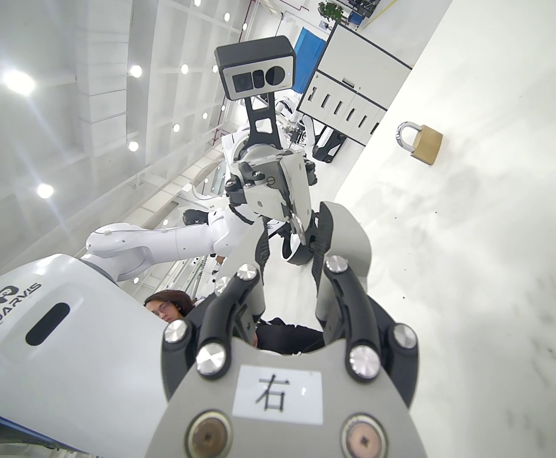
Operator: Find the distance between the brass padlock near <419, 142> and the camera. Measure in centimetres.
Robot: Maybe 27.0 centimetres.
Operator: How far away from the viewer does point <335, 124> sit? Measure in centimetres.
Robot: Looks like 230.9 centimetres.
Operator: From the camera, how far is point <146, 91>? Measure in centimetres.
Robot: I'd estimate 401.9 centimetres.
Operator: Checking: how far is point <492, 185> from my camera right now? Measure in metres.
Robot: Close to 0.184 metres.
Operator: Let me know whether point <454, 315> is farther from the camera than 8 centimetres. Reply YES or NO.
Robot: YES
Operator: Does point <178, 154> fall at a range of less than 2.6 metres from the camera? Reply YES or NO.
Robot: NO
